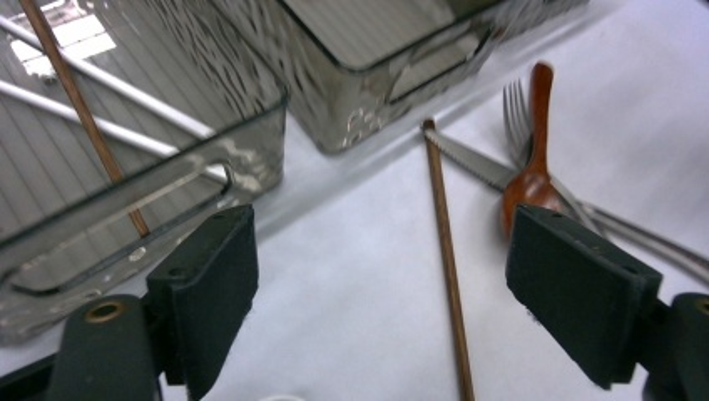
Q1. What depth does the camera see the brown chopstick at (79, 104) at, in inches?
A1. 8.1

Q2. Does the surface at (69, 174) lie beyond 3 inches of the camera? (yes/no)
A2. yes

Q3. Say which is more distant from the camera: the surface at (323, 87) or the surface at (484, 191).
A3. surface at (484, 191)

